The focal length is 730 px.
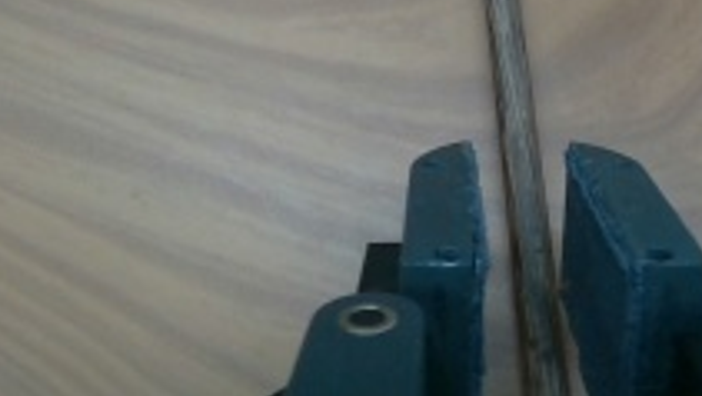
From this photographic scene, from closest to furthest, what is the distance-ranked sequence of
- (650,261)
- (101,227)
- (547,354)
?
1. (650,261)
2. (547,354)
3. (101,227)

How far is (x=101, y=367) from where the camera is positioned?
12.6cm

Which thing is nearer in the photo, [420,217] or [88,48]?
[420,217]

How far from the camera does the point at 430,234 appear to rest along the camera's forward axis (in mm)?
79

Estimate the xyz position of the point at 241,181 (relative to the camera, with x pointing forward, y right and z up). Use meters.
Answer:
(0.132, -0.019, 0.003)

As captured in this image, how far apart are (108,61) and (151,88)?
1.1 cm

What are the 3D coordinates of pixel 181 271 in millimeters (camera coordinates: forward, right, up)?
(129, -28, -12)

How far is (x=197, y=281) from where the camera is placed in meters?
0.128

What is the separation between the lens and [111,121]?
0.461 ft

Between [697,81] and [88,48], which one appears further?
[88,48]

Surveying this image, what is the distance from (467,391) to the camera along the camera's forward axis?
0.077 metres

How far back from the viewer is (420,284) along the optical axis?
0.075 meters

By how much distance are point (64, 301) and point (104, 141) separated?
2.9 cm

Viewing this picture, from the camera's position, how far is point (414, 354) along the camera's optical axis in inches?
2.57

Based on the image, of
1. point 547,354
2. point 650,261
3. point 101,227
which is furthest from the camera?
point 101,227

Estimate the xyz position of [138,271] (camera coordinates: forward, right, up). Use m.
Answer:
(0.130, -0.035, -0.012)

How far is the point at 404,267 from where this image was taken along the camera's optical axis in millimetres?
75

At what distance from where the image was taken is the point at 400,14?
13.8cm

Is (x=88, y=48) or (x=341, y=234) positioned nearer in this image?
(x=341, y=234)

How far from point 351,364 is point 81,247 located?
3.27 inches

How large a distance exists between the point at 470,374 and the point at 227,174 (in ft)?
0.230

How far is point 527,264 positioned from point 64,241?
8.0 cm
